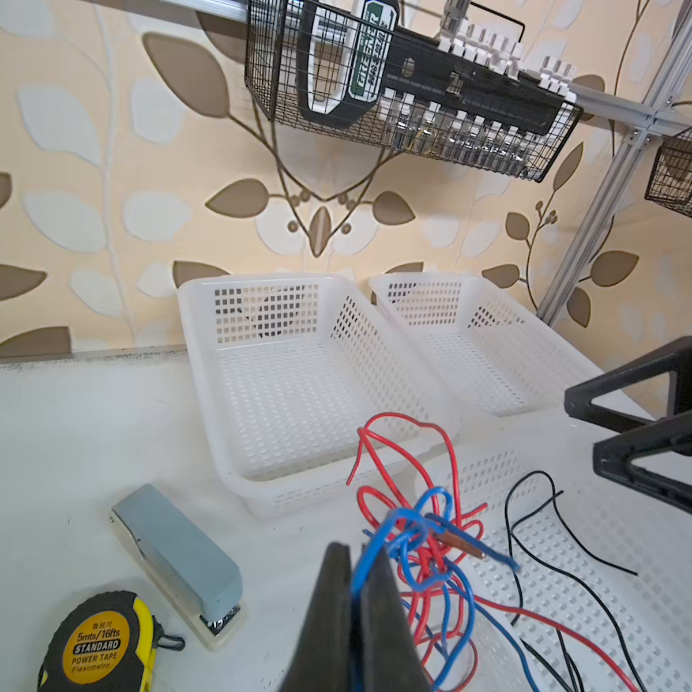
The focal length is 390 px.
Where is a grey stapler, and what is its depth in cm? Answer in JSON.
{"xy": [181, 557], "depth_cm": 31.0}
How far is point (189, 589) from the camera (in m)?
0.296
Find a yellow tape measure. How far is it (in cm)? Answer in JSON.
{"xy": [103, 646], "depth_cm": 27.7}
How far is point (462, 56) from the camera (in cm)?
38.4
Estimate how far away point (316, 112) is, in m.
0.378
